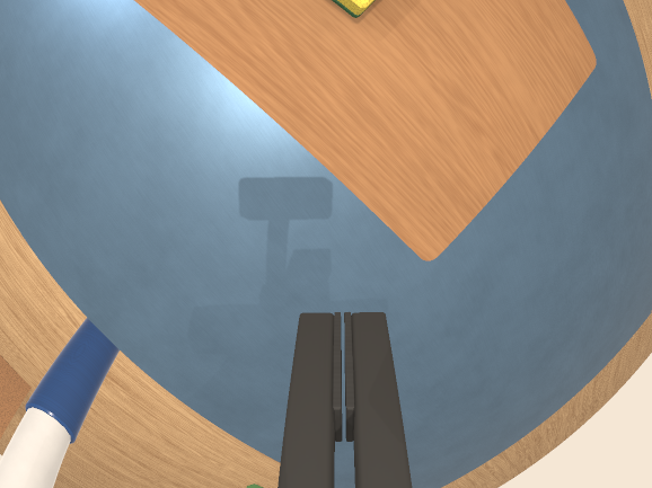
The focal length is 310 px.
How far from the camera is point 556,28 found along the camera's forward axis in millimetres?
197

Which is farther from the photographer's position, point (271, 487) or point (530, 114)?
point (271, 487)

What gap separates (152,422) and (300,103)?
1818mm

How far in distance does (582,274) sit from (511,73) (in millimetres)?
283

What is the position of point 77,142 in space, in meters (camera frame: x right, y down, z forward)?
(-0.201, -0.078, 0.187)

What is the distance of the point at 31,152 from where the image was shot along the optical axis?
180 millimetres

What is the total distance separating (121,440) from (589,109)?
2376 mm

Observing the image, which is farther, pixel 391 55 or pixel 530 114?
pixel 530 114

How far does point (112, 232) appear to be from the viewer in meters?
0.22

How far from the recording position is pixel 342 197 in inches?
9.30

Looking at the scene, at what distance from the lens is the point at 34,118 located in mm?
170

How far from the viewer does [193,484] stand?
163.2 cm

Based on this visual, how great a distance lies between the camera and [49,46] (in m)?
0.15

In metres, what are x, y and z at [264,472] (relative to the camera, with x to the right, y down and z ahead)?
(-0.414, 1.470, 1.622)

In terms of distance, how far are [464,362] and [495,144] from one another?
0.25 metres

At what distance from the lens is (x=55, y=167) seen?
190 mm

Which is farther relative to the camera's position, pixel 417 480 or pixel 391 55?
pixel 417 480

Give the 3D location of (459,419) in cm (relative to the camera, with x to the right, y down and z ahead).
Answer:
(19.2, 26.1, 38.2)

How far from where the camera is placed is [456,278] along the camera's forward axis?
28.1 centimetres

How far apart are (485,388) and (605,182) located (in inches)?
12.42

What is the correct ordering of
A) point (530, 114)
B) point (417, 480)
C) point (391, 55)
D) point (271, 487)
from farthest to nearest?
point (271, 487) > point (417, 480) > point (530, 114) > point (391, 55)

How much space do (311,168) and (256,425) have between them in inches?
11.59

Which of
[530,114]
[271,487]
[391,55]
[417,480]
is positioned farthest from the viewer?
[271,487]
